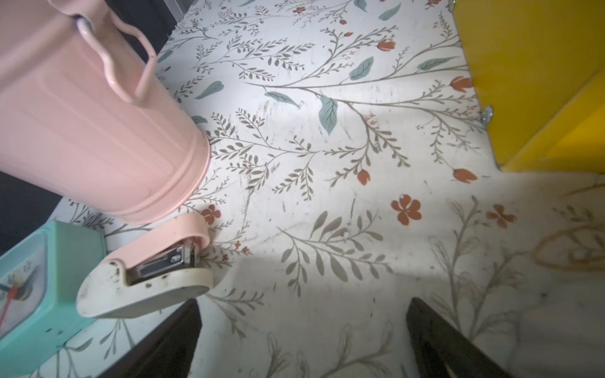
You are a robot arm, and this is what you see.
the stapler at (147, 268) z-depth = 116mm
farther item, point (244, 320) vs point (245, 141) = point (245, 141)
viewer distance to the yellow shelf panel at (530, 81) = 101mm
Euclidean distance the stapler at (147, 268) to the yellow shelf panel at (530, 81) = 214mm
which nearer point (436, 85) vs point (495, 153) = point (495, 153)
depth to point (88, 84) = 92mm
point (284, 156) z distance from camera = 158mm
